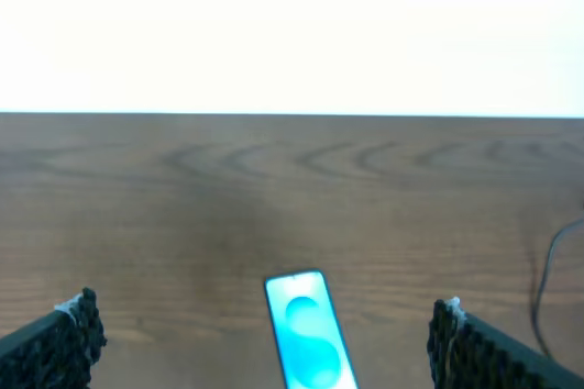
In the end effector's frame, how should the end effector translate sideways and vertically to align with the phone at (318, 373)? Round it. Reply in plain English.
In the gripper frame, pointing the fingers straight at the phone at (318, 373) calls for a shift of 5 centimetres to the right and 26 centimetres down.
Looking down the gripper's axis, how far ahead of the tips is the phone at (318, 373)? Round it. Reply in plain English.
Along the gripper's pointing direction, the phone at (318, 373) lies ahead of the fingertips by 19 centimetres.
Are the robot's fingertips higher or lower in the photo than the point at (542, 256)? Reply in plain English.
The robot's fingertips are lower in the photo.
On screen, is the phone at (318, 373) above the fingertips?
No.
